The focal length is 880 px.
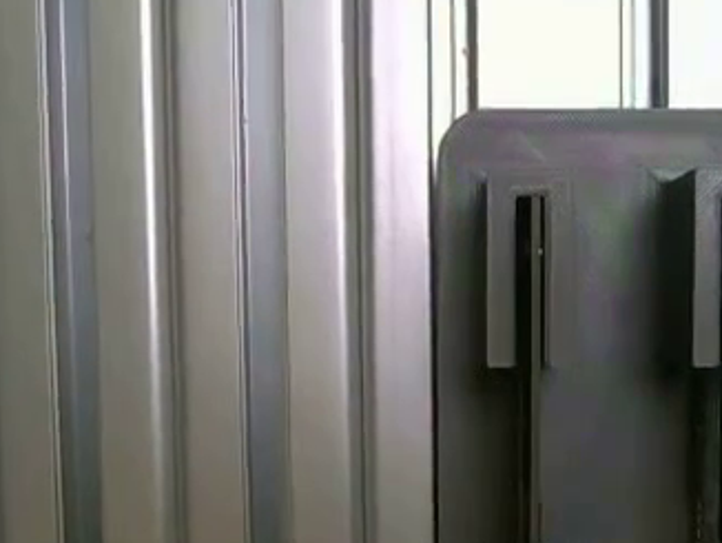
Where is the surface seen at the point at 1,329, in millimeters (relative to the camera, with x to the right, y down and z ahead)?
(-75, 13, 191)

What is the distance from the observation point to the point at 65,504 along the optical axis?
0.189m

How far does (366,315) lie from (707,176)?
0.241 ft

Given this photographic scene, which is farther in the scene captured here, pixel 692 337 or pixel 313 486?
pixel 313 486

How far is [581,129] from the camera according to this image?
0.173 metres

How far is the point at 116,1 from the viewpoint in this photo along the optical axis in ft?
0.630

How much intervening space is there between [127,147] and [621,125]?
0.102 metres

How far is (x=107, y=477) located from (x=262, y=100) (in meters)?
0.086

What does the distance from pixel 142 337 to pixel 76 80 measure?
0.184 ft

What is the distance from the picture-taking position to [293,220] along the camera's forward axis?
18.6 cm

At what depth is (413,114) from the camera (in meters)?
0.183

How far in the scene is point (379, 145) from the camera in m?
0.184

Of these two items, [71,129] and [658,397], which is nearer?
[658,397]

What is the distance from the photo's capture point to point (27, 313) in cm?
19.1

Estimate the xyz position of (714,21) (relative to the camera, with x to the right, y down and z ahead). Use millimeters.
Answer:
(73, -52, 178)

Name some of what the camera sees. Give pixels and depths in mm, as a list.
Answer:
- ram (525, 371): 155 mm
- grey holder (614, 459): 169 mm

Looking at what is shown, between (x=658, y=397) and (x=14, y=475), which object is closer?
(x=658, y=397)

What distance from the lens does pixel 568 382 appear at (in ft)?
0.559
